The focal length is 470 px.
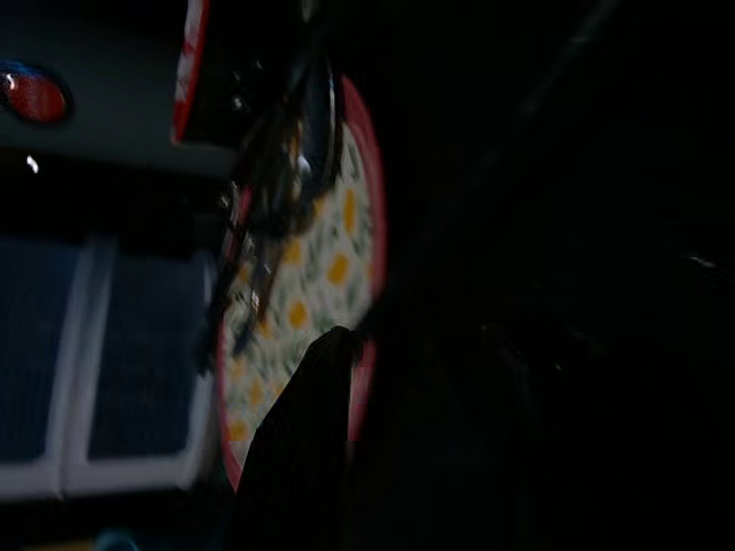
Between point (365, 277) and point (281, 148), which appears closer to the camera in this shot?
point (365, 277)

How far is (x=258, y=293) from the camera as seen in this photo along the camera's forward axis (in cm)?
31.4

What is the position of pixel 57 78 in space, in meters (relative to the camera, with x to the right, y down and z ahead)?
(-0.271, -0.169, 0.399)

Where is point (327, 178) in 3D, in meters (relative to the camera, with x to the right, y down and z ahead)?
(-0.023, -0.049, 0.239)

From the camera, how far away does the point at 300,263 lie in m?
0.260

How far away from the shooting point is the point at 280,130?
30.2cm

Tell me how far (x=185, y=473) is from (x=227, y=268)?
0.662 feet

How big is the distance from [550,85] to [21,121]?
0.469m

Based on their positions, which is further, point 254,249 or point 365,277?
point 254,249

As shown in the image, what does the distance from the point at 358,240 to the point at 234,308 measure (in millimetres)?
184

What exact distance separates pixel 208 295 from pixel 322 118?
258 mm

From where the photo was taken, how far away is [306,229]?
0.258 metres

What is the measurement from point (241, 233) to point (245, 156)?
5.9cm

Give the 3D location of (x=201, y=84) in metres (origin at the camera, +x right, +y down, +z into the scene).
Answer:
(-0.112, -0.124, 0.304)

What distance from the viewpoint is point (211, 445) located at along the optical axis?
0.420m

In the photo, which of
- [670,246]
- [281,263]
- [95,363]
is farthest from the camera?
[95,363]

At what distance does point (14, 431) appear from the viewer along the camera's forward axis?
377 mm

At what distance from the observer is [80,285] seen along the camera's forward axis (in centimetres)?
40.6

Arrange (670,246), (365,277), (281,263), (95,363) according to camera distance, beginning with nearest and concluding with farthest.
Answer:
(670,246), (365,277), (281,263), (95,363)

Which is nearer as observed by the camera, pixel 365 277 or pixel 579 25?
pixel 579 25

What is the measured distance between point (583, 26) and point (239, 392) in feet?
0.965

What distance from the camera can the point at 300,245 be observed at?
263 millimetres

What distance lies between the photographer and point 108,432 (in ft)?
1.309
